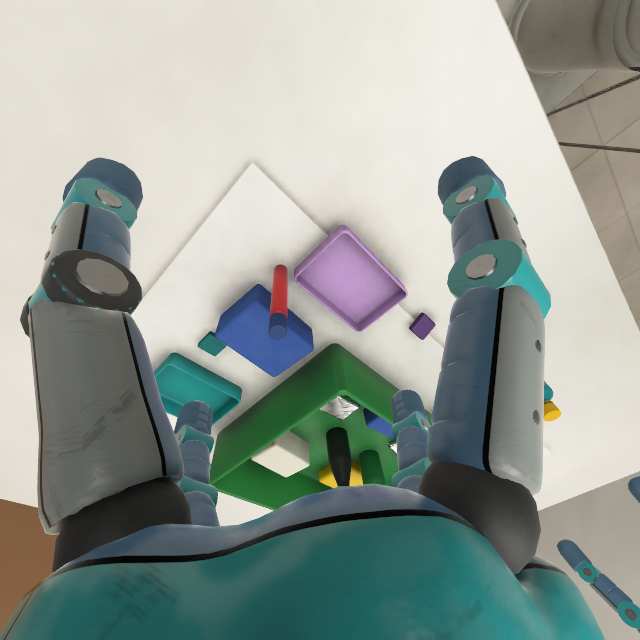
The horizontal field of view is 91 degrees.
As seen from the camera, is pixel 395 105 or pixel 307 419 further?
pixel 307 419

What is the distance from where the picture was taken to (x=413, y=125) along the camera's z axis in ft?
1.075

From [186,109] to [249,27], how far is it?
0.090 m

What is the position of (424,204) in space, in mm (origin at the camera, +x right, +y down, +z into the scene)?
(125, -139, 377)

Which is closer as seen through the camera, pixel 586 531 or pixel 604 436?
pixel 604 436

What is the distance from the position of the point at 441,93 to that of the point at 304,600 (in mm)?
400

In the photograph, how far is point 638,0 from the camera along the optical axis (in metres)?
0.437

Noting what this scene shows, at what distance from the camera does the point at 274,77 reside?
29.6 centimetres

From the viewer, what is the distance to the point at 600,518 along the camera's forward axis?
1.602 m

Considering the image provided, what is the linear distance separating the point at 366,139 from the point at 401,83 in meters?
0.056

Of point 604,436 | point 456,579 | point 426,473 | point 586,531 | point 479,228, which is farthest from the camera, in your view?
point 586,531

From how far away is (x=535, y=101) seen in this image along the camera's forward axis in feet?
1.062

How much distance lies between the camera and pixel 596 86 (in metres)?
0.951

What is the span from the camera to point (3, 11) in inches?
10.13

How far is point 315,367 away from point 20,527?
46.22 inches

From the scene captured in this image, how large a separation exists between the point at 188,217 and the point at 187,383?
27.0 centimetres

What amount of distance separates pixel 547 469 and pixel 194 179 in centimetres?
99.9

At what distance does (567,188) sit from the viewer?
37.9 centimetres

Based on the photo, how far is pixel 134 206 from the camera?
81 millimetres

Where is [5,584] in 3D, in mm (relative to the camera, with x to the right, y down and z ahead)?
(-874, 735, 873)

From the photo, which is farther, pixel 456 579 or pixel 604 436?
pixel 604 436

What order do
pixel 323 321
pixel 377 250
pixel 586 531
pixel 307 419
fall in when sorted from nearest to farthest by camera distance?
pixel 377 250, pixel 323 321, pixel 307 419, pixel 586 531

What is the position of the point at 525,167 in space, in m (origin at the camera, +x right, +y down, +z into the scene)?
(0.236, -0.175, 0.361)
